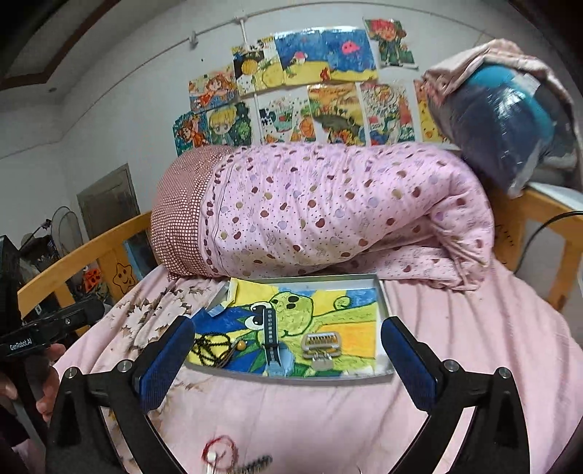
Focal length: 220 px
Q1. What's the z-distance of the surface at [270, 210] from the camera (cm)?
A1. 47.4 centimetres

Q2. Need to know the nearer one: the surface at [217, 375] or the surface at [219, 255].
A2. the surface at [217, 375]

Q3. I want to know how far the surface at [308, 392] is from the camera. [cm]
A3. 27.0 centimetres

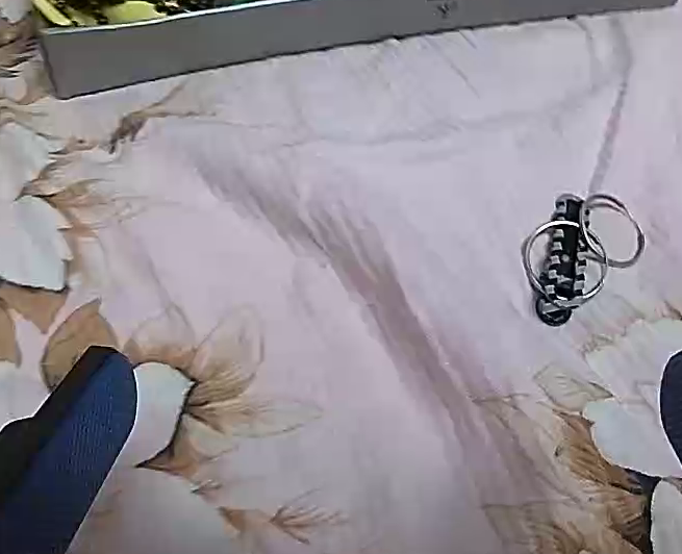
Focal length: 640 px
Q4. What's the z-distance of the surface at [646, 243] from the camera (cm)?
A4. 21.3 centimetres

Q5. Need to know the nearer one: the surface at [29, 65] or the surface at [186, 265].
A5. the surface at [186, 265]

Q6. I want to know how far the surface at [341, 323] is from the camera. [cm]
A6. 19.1 centimetres

